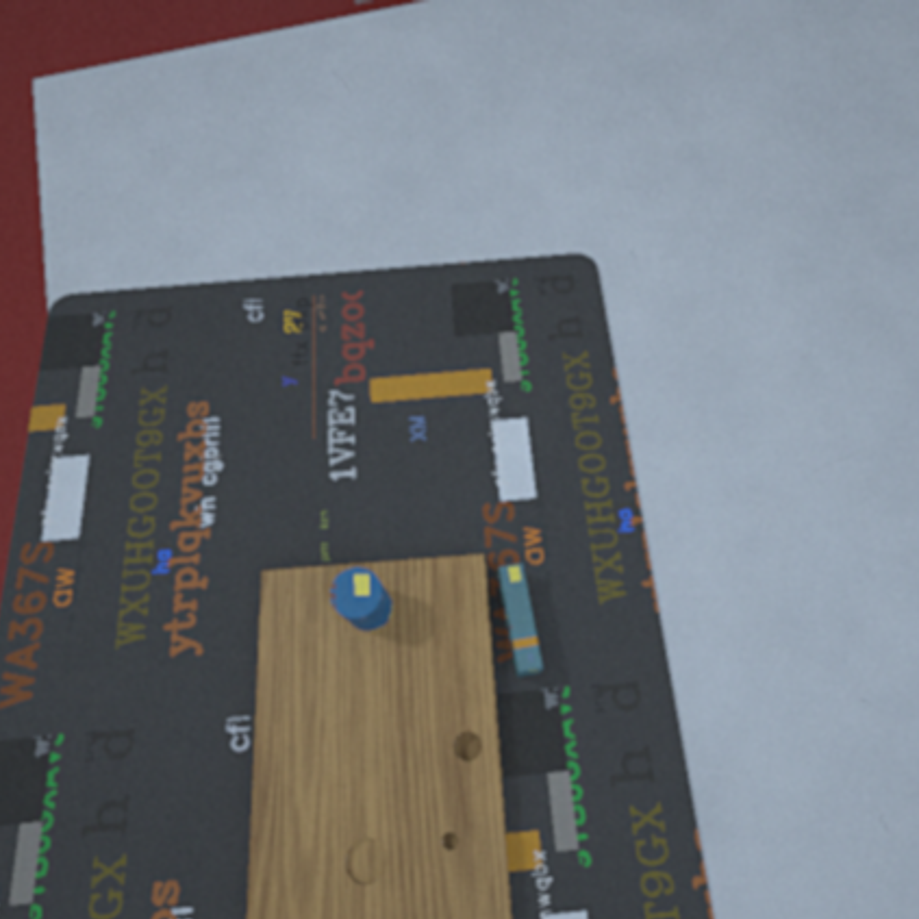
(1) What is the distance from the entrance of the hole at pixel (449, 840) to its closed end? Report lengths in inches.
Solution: 0.3 inches
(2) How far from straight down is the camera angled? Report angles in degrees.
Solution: 25°
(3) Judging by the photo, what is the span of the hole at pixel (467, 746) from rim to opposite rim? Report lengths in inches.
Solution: 0.5 inches
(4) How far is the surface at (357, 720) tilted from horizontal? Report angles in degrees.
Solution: 0°
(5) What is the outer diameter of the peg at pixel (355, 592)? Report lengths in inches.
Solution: 1.0 inches
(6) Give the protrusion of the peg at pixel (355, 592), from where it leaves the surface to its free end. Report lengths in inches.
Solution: 1.4 inches
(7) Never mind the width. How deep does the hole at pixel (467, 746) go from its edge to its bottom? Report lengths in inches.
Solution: 0.4 inches
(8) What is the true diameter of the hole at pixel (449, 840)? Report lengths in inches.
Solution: 0.3 inches
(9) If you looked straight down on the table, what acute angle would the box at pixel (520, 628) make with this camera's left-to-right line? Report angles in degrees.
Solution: 81°
